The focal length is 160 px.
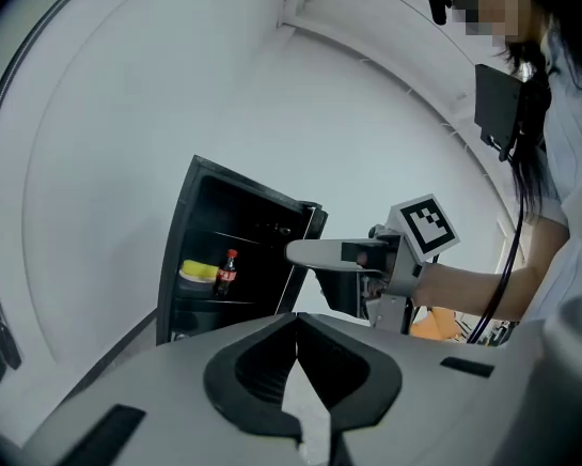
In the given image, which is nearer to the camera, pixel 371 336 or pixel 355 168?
pixel 371 336

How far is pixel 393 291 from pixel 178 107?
1449mm

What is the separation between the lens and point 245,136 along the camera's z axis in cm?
103.4

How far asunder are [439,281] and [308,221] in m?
0.40

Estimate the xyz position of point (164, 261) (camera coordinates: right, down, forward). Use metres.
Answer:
(-0.300, 0.068, 0.328)

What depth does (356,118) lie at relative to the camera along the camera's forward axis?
115.7 cm

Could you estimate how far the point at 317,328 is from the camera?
8.1 cm

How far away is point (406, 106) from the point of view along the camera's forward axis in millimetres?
1218

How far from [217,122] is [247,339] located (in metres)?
1.33

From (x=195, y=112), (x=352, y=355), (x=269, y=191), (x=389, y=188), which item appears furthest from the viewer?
(x=389, y=188)

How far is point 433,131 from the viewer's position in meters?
1.29

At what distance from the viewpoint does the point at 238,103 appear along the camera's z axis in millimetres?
987

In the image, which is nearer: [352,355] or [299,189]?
[352,355]

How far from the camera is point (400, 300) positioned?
0.442ft

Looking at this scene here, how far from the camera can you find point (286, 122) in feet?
3.53

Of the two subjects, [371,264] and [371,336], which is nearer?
[371,336]

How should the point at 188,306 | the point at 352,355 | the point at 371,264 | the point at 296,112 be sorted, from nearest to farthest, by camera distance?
the point at 352,355
the point at 371,264
the point at 188,306
the point at 296,112

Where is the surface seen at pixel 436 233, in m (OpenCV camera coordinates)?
(0.148, 0.001, 0.130)

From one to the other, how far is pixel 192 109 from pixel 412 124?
2.01 metres

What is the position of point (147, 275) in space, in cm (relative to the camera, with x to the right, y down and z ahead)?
(-96.0, 28.5, 86.5)

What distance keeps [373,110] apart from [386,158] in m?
0.48

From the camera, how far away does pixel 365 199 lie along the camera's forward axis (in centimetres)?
123.0

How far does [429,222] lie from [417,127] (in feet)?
6.48
